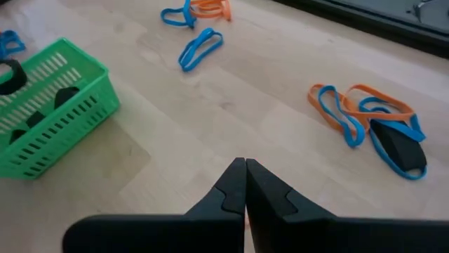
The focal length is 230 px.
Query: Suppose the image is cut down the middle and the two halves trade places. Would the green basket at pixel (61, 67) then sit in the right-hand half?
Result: Yes.
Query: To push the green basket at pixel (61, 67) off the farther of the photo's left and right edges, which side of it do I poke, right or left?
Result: Left.
